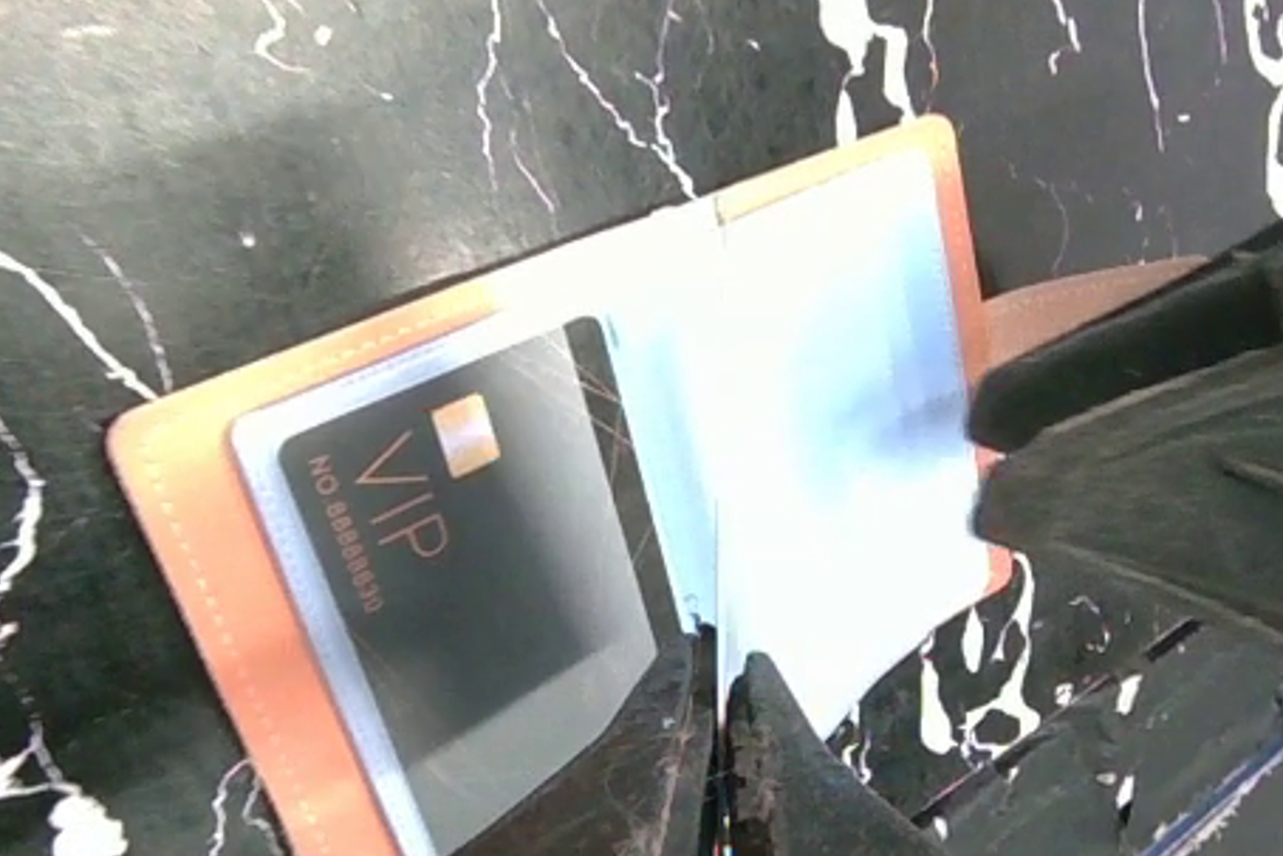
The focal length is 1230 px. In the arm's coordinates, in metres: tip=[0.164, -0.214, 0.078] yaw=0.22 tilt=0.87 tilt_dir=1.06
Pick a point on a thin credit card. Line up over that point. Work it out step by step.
Thin credit card: pixel (439, 473)
Where the gripper would land: (484, 543)
Gap right in the picture ~ -0.008 m
Gap up in the picture ~ 0.012 m
Picture right, in the arm's axes = (cos(yaw), sin(yaw)) = (cos(0.22), sin(0.22)) = (0.976, 0.218)
Picture up, in the arm's axes = (-sin(yaw), cos(yaw)) = (-0.218, 0.976)
Move = gap right * picture right + gap up * picture up = -0.008 * (0.976, 0.218) + 0.012 * (-0.218, 0.976) = (-0.010, 0.010) m
Target = tip + move = (0.164, -0.214) + (-0.010, 0.010) = (0.154, -0.204) m
Length of the move = sqrt((-0.010)**2 + 0.010**2) = 0.014 m
Already lined up (within 0.02 m)? 0.014 < 0.02, so yes
